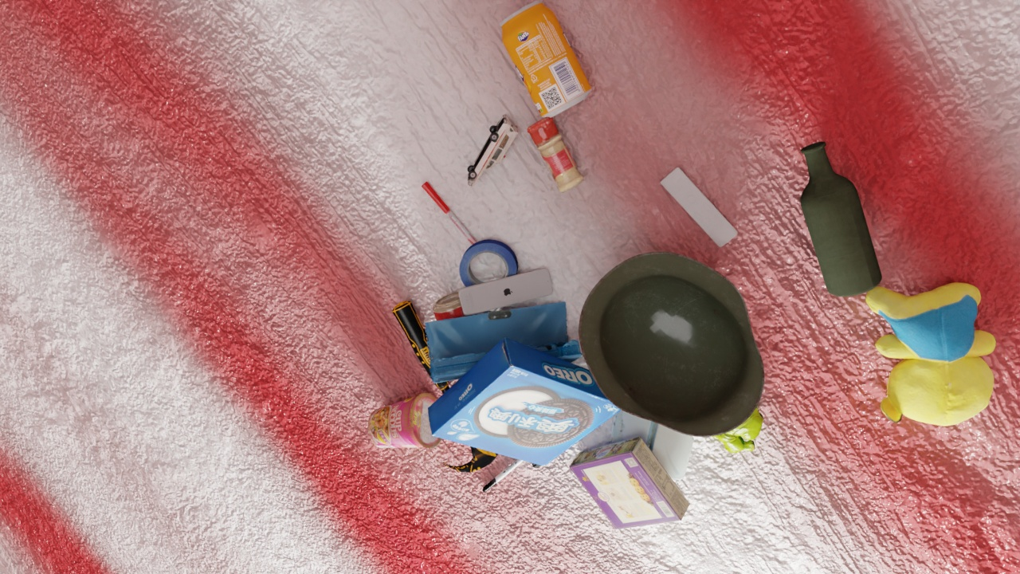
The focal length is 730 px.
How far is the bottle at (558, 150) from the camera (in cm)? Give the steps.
Edges: (538, 121), (573, 187)
True span across the view ≈ 11.0 cm
Apparent span = √((573 - 538)² + (187 - 121)²) = 75 px
Depth = focal length × true span / apparent span = 730 × 11.0 / 75 = 107.1 cm
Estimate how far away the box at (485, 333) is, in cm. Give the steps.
Edges: (430, 365), (578, 342)
True span across the view ≈ 23.4 cm
Apparent span = √((578 - 430)² + (365 - 342)²) = 150 px
Depth = focal length × true span / apparent span = 730 × 23.4 / 150 = 113.9 cm
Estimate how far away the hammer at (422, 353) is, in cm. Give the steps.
Edges: (392, 310), (479, 469)
True span across the view ≈ 31.0 cm
Apparent span = √((479 - 392)² + (469 - 310)²) = 181 px
Depth = focal length × true span / apparent span = 730 × 31.0 / 181 = 125.0 cm
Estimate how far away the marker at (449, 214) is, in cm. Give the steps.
Edges: (423, 182), (474, 243)
True span across the view ≈ 12.6 cm
Apparent span = √((474 - 423)² + (243 - 182)²) = 80 px
Depth = focal length × true span / apparent span = 730 × 12.6 / 80 = 115.0 cm
